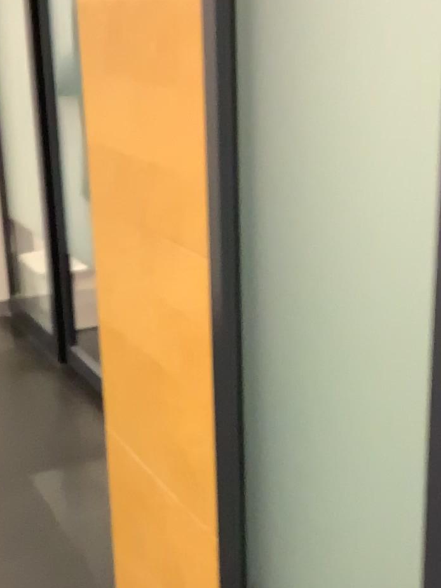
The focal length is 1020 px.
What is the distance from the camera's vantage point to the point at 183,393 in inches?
71.4

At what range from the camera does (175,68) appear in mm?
1639

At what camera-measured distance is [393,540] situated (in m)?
1.24

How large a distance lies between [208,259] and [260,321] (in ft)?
0.47

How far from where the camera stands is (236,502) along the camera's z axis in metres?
1.65

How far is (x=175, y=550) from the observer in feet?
6.39

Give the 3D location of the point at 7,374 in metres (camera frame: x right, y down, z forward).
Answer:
(-0.89, 0.33, 4.25)

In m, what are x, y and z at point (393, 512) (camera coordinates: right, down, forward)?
(0.21, 0.26, 1.24)

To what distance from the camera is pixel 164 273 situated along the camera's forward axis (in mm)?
1804

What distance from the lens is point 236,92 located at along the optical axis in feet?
4.88

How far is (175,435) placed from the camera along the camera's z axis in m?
1.87

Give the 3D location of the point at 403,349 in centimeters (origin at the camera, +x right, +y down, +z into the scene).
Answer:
(21, 6, 118)

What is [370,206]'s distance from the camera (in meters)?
1.21
